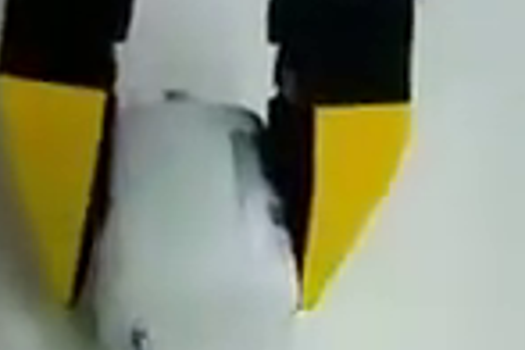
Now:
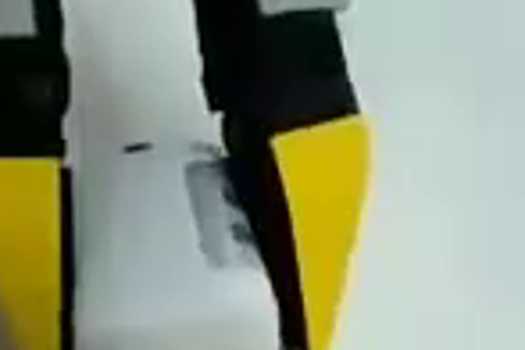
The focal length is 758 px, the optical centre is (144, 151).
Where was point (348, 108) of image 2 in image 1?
[399, 94]
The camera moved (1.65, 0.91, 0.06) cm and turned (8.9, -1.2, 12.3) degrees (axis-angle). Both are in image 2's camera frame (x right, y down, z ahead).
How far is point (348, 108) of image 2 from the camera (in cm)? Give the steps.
In image 1: (399, 94)
Lens distortion: too large to triangulate
Depth ≈ 14.7 cm
